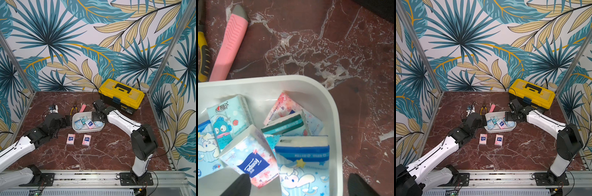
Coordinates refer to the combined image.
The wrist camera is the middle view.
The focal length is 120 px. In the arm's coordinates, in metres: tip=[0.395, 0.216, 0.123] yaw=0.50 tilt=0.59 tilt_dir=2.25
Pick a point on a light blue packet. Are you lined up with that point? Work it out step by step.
Light blue packet: at (302, 172)
Where the gripper would land: (302, 169)
Error right in the picture ≈ 0.000 m
Error up in the picture ≈ -0.004 m
Picture right, in the arm's axes = (cos(yaw), sin(yaw)) = (cos(0.50), sin(0.50)) = (0.878, 0.479)
Picture up, in the arm's axes = (-sin(yaw), cos(yaw)) = (-0.479, 0.878)
Move = error right × picture right + error up × picture up = 0.000 × (0.878, 0.479) + (-0.004) × (-0.479, 0.878) = (0.002, -0.004) m
New position = tip + move = (0.395, 0.216) + (0.002, -0.004) = (0.397, 0.212) m
Distance to move = √(0.002² + (-0.004)²) = 0.004 m
Lined up (within 0.02 m)? 0.004 < 0.02, so yes
